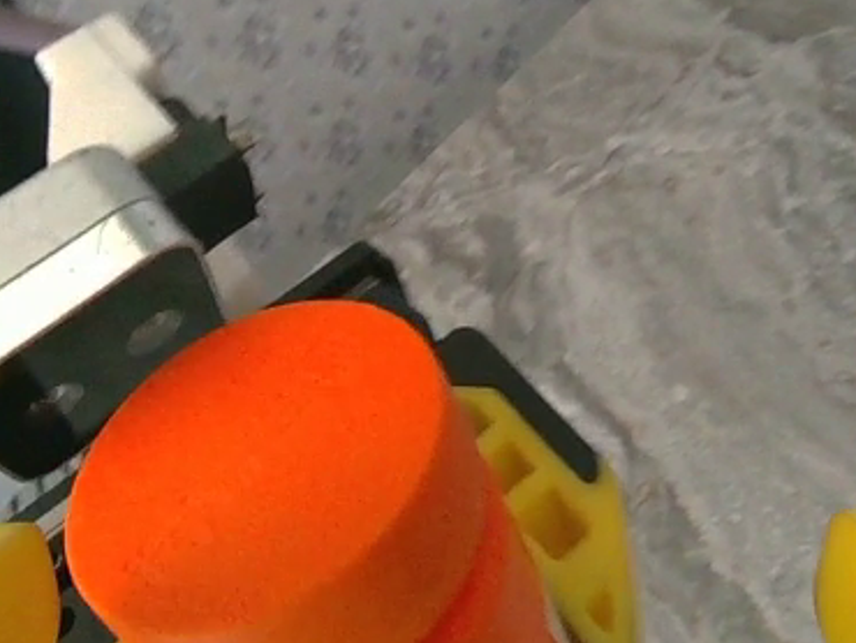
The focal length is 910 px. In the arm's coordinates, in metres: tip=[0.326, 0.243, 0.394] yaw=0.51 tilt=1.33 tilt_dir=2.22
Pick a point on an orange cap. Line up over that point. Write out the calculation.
Orange cap: at (276, 507)
Going straight down, the gripper lands at: (436, 560)
Offset right in the image ≈ -0.013 m
Offset up in the image ≈ 0.005 m
Image right, in the arm's axes = (cos(yaw), sin(yaw)) = (cos(0.51), sin(0.51)) = (0.873, 0.488)
Image up, in the arm's axes = (-sin(yaw), cos(yaw)) = (-0.488, 0.873)
Move = offset right · image right + offset up · image up = -0.013 · (0.873, 0.488) + 0.005 · (-0.488, 0.873) = (-0.014, -0.002) m
New position = tip + move = (0.326, 0.243) + (-0.014, -0.002) = (0.312, 0.241) m
Length of the move = √((-0.014)² + (-0.002)²) = 0.014 m
Already lined up (within 0.02 m)? 0.014 < 0.02, so yes
